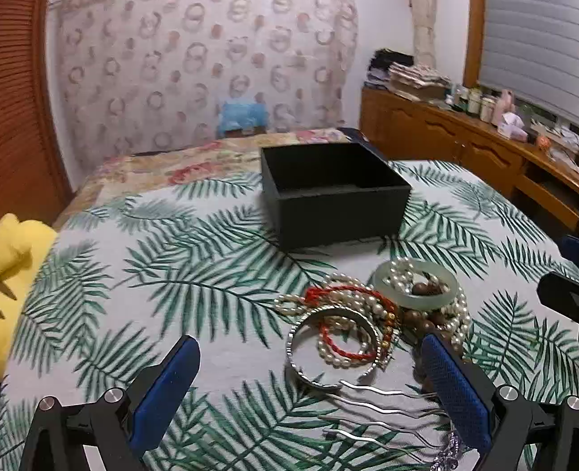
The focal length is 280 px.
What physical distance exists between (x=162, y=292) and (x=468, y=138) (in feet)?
4.98

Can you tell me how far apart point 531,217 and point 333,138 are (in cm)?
116.6

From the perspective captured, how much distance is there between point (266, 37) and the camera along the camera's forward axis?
165.3 centimetres

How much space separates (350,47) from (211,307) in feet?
7.50

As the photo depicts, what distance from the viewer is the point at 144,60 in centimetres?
148.3

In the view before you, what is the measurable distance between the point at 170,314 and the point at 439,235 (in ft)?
0.92

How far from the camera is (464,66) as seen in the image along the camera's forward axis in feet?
4.58

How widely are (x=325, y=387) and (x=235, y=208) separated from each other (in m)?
0.23

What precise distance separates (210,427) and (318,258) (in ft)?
0.55

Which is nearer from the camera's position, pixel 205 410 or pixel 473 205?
pixel 205 410

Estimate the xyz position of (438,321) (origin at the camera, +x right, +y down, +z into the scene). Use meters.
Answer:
(0.109, 0.062, 0.174)

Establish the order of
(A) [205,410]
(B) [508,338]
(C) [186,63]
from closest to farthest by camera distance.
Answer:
(A) [205,410], (B) [508,338], (C) [186,63]

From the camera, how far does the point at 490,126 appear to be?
115.6 cm

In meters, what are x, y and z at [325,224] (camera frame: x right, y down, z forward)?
(0.032, -0.009, 0.244)

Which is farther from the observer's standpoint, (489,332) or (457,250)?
(457,250)

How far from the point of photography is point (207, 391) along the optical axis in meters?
0.15

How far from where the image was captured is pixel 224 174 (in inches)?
43.11

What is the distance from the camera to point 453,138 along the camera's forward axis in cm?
127.1

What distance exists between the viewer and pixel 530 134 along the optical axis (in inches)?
38.99

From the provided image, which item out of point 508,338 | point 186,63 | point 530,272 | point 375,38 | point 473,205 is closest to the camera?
point 508,338

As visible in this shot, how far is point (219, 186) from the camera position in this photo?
14.27 inches

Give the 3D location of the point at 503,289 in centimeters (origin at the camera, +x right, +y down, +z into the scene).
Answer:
(20.8, 4.9, 20.7)

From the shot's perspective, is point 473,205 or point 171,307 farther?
point 473,205
